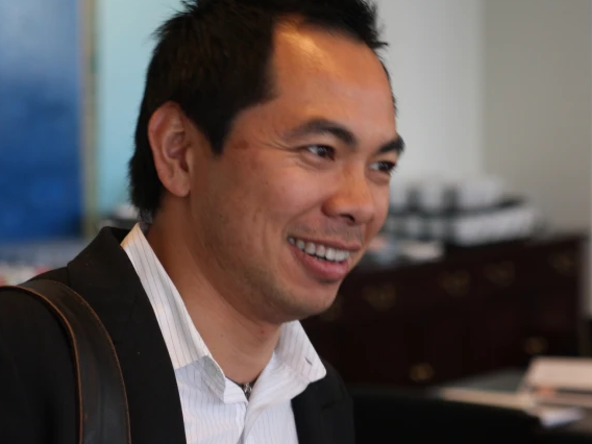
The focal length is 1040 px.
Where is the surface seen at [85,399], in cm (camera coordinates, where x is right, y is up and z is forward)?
(-21, -18, 105)

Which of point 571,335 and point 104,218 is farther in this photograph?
point 571,335

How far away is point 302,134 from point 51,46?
2672mm

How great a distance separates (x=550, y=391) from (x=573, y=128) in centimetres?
299

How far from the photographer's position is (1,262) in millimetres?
3413

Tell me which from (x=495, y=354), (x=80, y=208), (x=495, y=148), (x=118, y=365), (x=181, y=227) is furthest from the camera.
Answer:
(x=495, y=148)

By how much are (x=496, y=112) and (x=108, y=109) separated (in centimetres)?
269

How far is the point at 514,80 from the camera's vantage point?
5.78 metres

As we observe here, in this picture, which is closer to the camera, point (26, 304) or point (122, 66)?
point (26, 304)

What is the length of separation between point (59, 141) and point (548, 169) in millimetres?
2935

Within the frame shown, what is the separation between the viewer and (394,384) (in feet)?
14.2

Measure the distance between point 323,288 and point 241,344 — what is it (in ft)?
0.48

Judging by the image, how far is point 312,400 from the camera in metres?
1.47

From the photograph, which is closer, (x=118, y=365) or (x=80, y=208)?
(x=118, y=365)

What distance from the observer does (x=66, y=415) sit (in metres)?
1.04

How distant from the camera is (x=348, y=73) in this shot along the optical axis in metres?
1.26

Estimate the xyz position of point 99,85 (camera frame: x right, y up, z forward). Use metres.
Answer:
(-0.73, 0.51, 3.87)

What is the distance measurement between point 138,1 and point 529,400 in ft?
7.11

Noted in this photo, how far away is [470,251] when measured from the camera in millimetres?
4639

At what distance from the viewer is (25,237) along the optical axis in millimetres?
3653

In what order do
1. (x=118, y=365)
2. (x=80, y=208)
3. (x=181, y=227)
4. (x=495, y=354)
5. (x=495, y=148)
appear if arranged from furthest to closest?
(x=495, y=148), (x=495, y=354), (x=80, y=208), (x=181, y=227), (x=118, y=365)

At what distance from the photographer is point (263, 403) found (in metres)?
1.34

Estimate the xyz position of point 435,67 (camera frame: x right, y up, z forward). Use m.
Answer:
(0.74, 0.82, 5.49)
